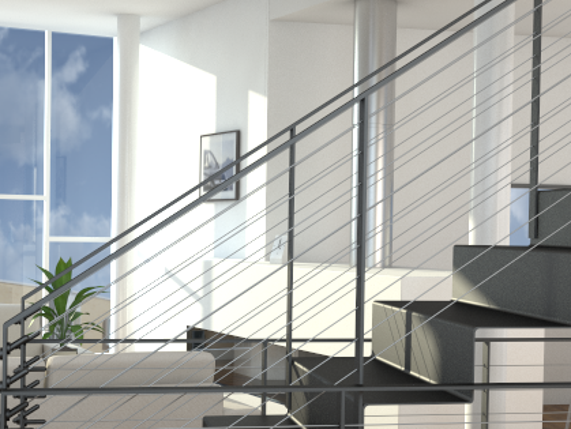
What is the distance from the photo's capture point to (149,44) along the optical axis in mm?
8632

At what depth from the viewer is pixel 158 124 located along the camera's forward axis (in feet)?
27.7

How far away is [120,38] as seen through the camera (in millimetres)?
7997

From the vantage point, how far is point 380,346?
3414mm

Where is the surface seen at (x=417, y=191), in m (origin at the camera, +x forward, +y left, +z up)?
(7.01, -0.77, 0.13)

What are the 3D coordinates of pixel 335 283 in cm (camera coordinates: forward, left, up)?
(544, -23, -31)

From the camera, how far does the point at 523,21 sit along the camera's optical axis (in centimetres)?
664

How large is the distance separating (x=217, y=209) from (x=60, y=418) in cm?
332

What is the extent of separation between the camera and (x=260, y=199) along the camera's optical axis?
6912 mm

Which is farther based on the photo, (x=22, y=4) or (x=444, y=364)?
(x=22, y=4)

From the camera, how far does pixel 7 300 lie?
28.5 feet

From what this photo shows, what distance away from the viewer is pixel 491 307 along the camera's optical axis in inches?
127

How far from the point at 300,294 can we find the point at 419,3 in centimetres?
166

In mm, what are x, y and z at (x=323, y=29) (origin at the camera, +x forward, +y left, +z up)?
(6921, -220, 1052)

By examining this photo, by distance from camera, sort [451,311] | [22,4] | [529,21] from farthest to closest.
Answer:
[22,4]
[529,21]
[451,311]

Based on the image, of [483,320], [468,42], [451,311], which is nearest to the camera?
[483,320]

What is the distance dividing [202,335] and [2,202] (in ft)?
8.15

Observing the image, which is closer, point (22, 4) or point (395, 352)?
point (395, 352)

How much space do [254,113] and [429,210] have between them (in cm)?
116

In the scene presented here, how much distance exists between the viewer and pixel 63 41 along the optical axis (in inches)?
350

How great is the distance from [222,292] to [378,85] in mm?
4108

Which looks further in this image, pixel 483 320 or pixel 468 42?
pixel 468 42

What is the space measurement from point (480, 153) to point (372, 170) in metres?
1.79
